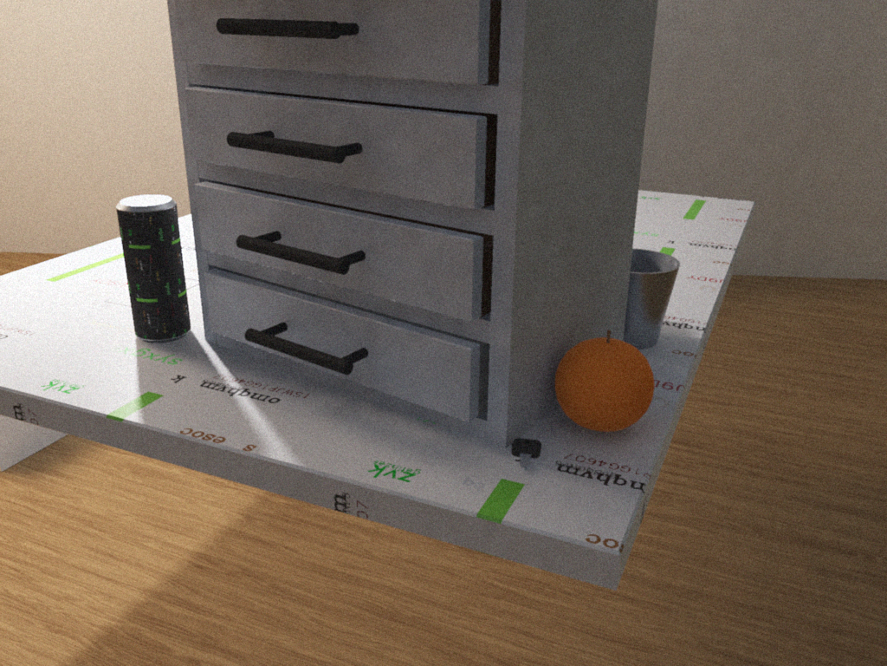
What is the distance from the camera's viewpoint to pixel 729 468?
1.78 meters

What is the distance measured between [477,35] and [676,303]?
488 millimetres

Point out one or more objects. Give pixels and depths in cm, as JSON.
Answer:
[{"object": "can", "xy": [154, 267], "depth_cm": 74.2}]

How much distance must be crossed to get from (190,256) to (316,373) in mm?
422

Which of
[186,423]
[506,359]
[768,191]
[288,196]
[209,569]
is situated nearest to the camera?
[506,359]

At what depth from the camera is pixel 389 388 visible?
2.081 ft

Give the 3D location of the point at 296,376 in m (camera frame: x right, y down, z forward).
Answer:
(-0.129, 0.039, 0.708)

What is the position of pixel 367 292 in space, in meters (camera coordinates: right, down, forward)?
(-0.058, -0.031, 0.616)

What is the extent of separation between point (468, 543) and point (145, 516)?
1246 mm

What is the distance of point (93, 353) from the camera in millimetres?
750

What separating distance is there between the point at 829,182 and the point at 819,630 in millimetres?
2042

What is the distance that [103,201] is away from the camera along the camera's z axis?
10.272 feet

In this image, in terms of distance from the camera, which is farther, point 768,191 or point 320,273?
point 768,191

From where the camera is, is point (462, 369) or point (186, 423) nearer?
point (462, 369)

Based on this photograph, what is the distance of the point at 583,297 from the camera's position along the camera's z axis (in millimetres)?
648

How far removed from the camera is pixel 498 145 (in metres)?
0.52

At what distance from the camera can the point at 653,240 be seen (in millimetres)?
1126

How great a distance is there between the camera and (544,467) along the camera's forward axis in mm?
573
